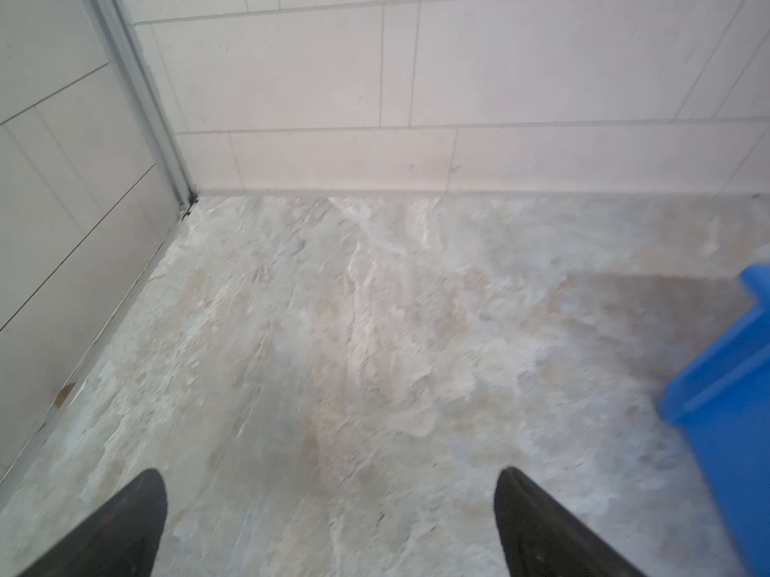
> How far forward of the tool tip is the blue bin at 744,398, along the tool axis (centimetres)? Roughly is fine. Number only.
8
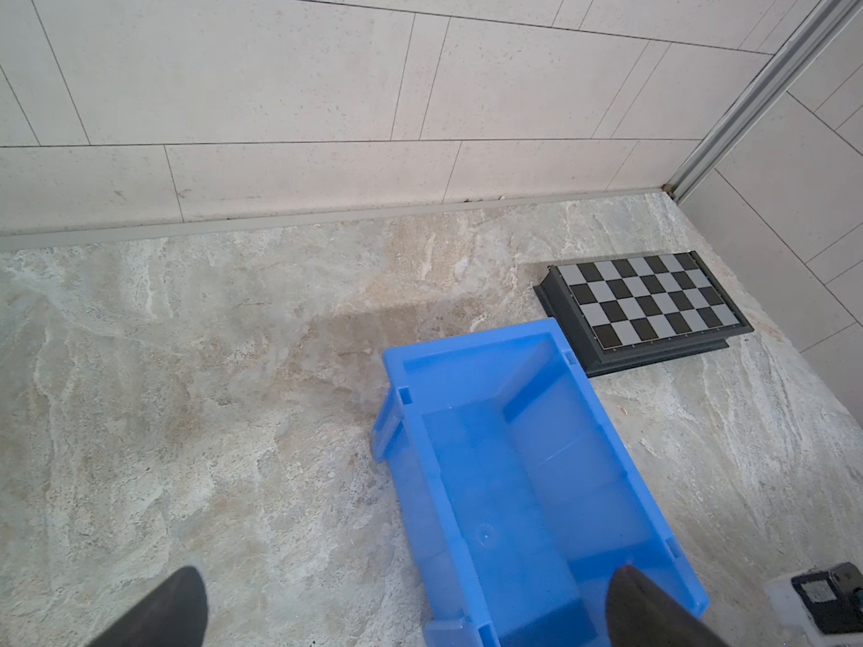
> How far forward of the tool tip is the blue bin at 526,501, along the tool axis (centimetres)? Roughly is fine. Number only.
21
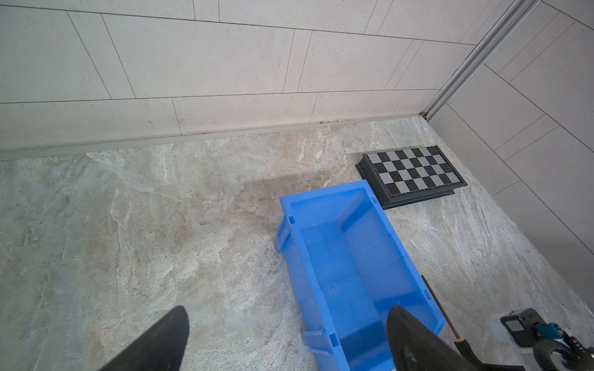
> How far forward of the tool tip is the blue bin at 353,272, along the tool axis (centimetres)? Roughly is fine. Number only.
21
